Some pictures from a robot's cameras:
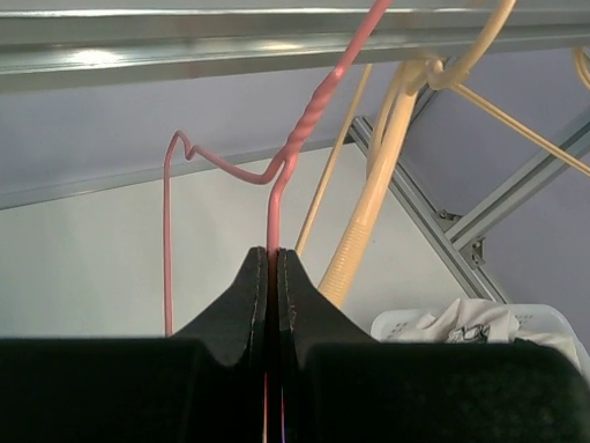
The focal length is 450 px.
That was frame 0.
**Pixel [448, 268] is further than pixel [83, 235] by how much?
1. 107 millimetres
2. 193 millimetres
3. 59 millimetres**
2

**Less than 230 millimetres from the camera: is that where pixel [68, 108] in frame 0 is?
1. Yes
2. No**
2

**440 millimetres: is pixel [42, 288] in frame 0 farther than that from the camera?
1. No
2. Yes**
2

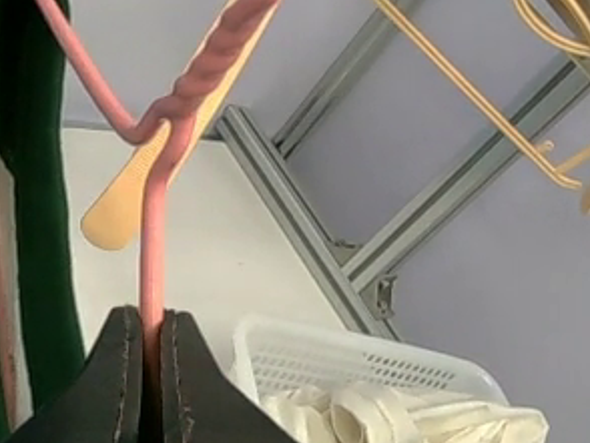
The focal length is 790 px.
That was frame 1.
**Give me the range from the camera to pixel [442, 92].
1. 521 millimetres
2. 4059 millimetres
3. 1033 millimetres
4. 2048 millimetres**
3

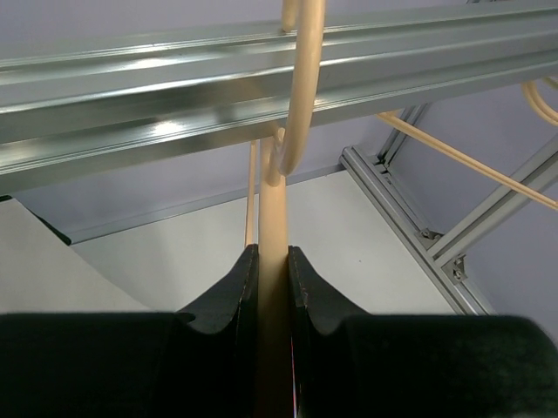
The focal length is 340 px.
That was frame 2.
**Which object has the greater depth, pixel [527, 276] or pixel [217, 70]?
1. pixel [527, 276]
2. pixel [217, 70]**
1

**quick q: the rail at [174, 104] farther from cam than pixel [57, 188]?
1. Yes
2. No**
2

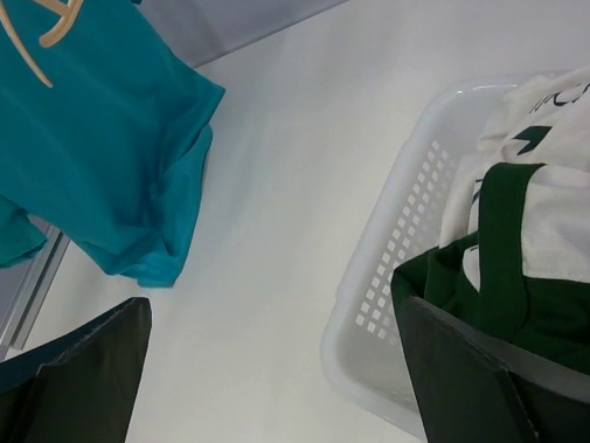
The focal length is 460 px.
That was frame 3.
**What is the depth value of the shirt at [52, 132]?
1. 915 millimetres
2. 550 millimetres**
2

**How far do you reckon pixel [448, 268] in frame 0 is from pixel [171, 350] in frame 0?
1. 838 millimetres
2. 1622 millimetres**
1

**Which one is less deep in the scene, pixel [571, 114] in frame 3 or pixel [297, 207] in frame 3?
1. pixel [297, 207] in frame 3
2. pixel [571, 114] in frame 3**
2

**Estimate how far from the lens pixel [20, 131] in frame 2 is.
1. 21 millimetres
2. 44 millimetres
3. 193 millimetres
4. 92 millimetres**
4

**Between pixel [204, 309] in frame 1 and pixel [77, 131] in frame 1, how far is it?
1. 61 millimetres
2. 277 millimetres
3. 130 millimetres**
2

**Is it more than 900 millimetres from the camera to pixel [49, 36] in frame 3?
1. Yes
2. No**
2

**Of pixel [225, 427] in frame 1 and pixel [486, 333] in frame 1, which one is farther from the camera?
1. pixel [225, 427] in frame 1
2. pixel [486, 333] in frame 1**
2

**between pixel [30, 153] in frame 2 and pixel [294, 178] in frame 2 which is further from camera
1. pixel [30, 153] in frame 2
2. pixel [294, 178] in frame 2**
2

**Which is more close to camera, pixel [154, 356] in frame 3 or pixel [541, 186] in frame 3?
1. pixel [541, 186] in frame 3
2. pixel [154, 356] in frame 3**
1

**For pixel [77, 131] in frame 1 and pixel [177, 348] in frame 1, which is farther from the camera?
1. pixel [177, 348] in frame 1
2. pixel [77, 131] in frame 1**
2

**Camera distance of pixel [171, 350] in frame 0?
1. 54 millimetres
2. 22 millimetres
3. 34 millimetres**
3

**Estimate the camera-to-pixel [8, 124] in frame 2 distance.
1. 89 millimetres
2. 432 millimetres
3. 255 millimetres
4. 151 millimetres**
1

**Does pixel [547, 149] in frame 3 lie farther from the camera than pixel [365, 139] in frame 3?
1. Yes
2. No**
2

